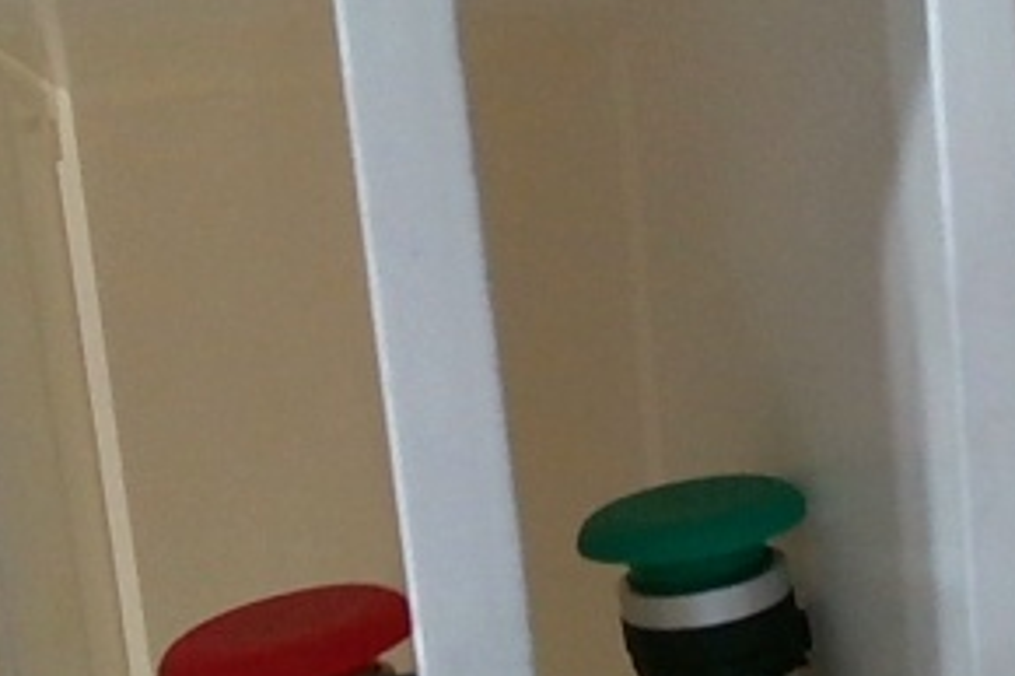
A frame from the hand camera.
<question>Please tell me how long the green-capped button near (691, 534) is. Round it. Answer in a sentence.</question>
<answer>The physical length of the green-capped button near (691, 534) comes to roughly 4 centimeters.</answer>
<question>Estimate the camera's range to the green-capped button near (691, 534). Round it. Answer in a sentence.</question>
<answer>The camera's distance to the green-capped button near (691, 534) comes out to 22 centimeters.</answer>
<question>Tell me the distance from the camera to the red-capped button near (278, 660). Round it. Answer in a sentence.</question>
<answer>The estimated depth of the red-capped button near (278, 660) from the camera is 20 centimeters.</answer>
